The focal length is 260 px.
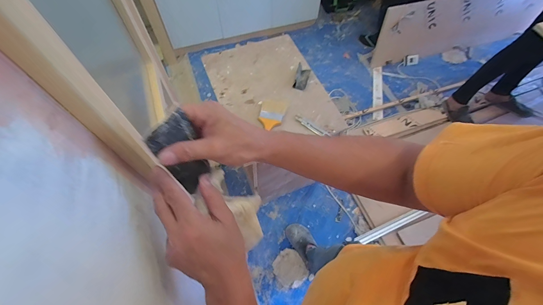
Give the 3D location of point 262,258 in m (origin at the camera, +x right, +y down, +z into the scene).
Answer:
(-0.045, 0.543, 1.322)

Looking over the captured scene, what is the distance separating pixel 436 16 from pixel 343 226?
5.633 ft

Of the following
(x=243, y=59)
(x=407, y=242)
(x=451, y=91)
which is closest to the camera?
(x=243, y=59)

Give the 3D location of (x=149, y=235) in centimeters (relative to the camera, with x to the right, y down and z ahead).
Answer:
(-16.1, 11.0, 34.1)

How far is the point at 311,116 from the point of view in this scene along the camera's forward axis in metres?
1.040

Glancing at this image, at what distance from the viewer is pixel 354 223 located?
1410mm

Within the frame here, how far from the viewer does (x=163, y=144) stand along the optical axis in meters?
0.283

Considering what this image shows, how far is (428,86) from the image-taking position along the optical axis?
2.053m

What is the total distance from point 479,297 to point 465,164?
13.8 cm

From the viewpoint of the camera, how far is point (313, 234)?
1387 millimetres

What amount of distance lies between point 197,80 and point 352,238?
1.467 m

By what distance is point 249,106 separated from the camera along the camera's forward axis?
41.09 inches

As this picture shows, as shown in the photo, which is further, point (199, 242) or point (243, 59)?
point (243, 59)

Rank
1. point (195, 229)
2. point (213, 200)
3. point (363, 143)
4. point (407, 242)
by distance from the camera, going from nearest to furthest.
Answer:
point (195, 229), point (213, 200), point (363, 143), point (407, 242)

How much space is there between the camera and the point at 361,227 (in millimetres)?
1397

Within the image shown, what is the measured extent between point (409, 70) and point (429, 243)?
219.4 centimetres

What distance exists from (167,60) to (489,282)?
2.121 metres

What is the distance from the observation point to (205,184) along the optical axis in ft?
1.075

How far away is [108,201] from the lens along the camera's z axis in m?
0.264

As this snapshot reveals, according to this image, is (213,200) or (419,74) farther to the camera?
(419,74)

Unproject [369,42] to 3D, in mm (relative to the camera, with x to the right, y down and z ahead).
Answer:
(815, -919, 2143)

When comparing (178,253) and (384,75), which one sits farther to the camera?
(384,75)

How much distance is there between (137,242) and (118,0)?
0.572 meters
